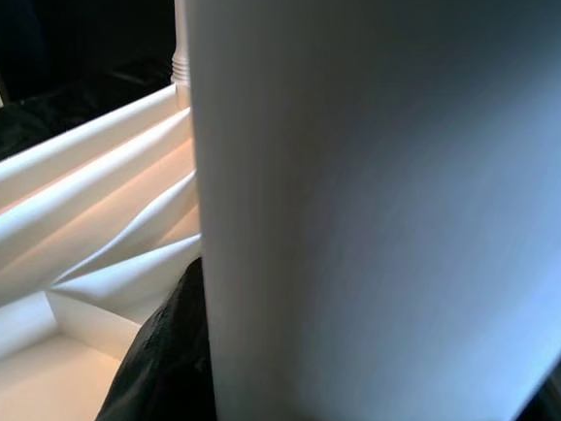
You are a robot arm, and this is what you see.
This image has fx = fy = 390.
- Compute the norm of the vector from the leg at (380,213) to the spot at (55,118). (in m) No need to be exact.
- 0.44 m
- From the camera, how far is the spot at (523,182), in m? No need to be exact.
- 0.05 m
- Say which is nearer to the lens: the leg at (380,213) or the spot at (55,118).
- The leg at (380,213)
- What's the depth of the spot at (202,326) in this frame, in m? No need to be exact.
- 0.07 m
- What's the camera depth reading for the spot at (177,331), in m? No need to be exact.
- 0.06 m
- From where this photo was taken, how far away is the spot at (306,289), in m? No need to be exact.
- 0.06 m
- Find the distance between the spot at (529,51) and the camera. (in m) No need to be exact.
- 0.04 m
